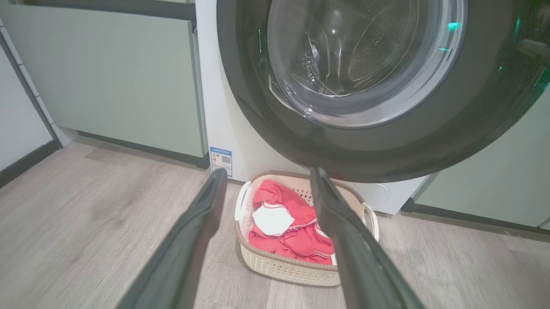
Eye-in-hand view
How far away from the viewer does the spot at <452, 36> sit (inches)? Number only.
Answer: 13.4
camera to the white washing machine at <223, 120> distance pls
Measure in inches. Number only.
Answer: 22.0
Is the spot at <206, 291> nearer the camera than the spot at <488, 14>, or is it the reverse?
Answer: spot at <488, 14>
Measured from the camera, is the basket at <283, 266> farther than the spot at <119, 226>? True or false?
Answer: false
